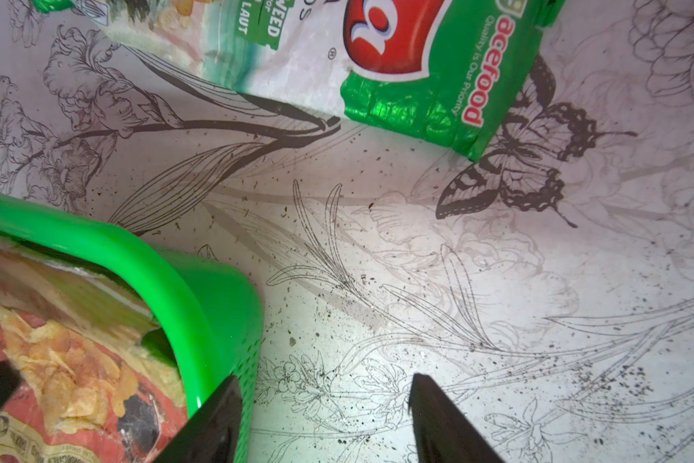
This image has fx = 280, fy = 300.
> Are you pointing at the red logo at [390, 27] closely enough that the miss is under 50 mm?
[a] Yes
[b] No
b
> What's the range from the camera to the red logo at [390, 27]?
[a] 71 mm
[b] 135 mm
b
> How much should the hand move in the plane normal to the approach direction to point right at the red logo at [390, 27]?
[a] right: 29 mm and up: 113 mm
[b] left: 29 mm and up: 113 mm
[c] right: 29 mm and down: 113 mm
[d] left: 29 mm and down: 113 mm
a
